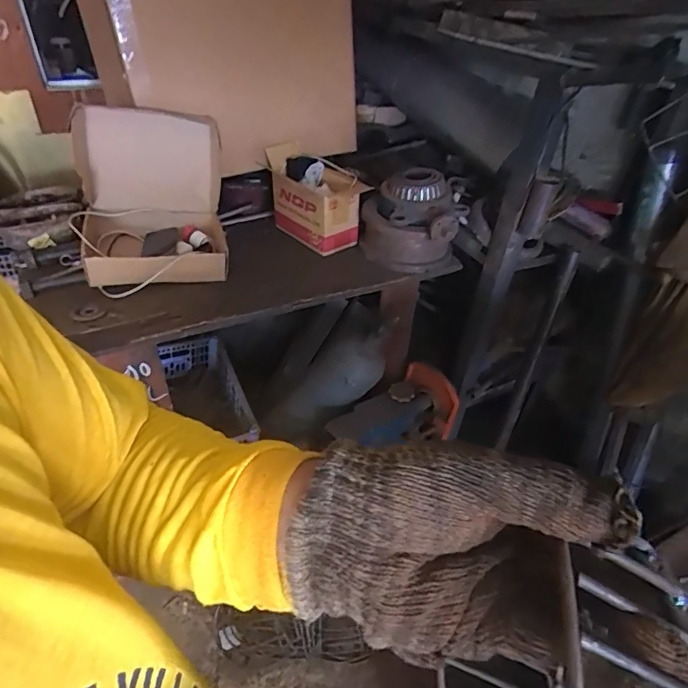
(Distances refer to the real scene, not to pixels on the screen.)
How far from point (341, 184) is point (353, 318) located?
358mm

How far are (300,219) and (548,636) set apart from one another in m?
1.079

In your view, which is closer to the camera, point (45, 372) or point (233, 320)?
point (45, 372)

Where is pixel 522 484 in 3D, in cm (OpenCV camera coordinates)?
(7.1, 5.6, 19.3)

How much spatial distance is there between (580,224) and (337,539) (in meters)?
1.238

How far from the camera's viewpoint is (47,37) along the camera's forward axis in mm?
1743

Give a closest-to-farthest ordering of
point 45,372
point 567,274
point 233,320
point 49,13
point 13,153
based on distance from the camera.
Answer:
point 45,372
point 233,320
point 567,274
point 13,153
point 49,13

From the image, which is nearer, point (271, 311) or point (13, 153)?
point (271, 311)

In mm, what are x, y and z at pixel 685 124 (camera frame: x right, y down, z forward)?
(686, -441, 973)

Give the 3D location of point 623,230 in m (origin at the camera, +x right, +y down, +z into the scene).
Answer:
(0.658, -0.267, 1.137)

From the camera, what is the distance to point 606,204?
1137mm

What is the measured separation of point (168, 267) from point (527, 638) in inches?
36.96

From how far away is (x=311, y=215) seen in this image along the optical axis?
1120mm

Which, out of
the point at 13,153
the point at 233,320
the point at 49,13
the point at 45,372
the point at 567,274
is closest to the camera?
the point at 45,372

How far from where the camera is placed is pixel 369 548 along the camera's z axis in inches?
7.76

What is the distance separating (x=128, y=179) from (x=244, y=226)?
32.9 cm

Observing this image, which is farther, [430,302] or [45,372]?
[430,302]

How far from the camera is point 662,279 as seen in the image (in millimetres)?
1015

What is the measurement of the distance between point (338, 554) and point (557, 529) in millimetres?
89

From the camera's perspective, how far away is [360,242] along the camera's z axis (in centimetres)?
117.2

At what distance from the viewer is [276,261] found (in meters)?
1.349

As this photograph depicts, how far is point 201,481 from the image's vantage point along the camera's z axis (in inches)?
10.28

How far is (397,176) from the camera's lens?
111.8cm
